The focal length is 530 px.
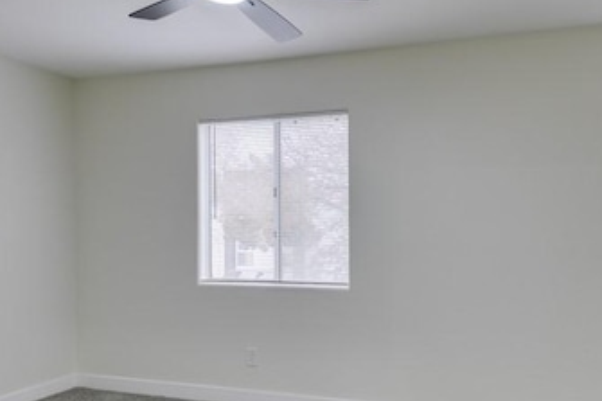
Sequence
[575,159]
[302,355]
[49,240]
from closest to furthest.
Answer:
[575,159] → [302,355] → [49,240]

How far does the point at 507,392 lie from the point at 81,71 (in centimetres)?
389

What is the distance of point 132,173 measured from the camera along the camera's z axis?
4.44 m

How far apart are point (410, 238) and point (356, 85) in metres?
1.11

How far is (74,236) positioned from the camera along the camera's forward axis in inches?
184

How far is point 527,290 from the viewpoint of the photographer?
120 inches

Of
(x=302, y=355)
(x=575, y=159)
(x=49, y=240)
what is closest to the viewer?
(x=575, y=159)

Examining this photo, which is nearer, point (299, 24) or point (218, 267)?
point (299, 24)

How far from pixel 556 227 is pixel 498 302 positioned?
587 millimetres

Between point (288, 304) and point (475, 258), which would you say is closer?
point (475, 258)

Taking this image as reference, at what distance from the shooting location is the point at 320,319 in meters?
3.69

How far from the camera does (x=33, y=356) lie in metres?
4.32

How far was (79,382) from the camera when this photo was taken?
4.60 meters

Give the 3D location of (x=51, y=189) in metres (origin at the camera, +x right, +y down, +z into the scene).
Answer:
(-1.88, -0.07, 4.53)

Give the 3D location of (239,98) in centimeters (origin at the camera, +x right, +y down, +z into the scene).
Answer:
(-41, -74, 406)

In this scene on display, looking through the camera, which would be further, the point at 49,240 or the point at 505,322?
the point at 49,240

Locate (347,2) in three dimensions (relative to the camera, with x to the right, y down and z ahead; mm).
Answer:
(264, -1038, 2834)

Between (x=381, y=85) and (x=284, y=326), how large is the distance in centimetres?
181

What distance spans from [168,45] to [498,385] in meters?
3.06

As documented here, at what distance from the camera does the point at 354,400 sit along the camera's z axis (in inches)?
139

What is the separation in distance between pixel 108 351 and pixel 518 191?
340cm

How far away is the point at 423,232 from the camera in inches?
133

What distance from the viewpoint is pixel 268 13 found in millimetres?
2337
